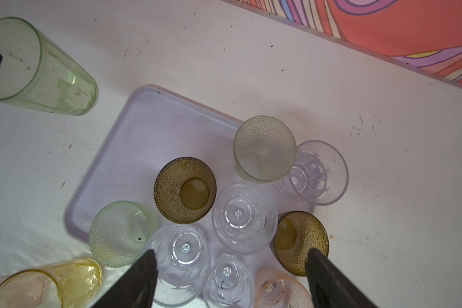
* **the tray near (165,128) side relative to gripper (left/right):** left
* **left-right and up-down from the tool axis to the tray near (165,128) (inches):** left by 4.9 / down by 1.1
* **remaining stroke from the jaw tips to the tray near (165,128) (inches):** 10.6
